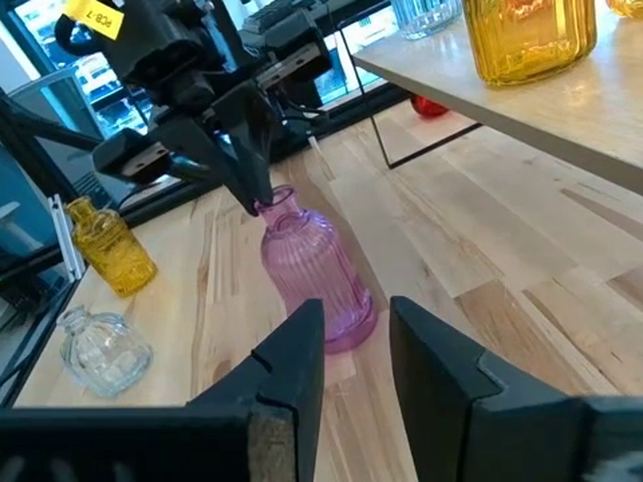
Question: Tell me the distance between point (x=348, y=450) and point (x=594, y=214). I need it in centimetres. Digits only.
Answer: 26.2

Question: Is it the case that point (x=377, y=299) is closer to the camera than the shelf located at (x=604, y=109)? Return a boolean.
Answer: False

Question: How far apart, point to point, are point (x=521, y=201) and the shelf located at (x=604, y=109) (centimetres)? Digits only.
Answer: 22.4

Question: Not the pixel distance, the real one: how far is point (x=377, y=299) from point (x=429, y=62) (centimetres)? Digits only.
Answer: 19.4

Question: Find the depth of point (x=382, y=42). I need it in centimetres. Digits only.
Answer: 46.3

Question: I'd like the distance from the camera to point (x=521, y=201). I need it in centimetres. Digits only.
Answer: 39.6

